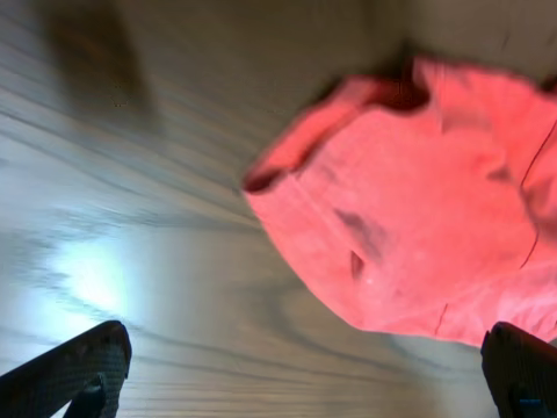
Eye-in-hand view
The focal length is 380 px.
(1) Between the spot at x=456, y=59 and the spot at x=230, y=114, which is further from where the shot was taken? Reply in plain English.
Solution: Comparing the spot at x=456, y=59 and the spot at x=230, y=114, the more distant object is the spot at x=456, y=59.
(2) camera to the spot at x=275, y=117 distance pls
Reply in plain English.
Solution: The distance between the lens and the spot at x=275, y=117 is 17.2 centimetres.
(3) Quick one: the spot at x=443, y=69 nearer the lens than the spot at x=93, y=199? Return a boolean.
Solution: False
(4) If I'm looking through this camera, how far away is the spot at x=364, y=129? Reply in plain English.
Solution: The spot at x=364, y=129 has a depth from the camera of 17.9 centimetres.
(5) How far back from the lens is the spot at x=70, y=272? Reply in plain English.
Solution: From the look of it, the spot at x=70, y=272 is 16.7 centimetres from the camera.
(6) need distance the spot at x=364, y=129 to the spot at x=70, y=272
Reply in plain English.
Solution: Taking depth into account, the spot at x=364, y=129 and the spot at x=70, y=272 are 14.6 centimetres apart.
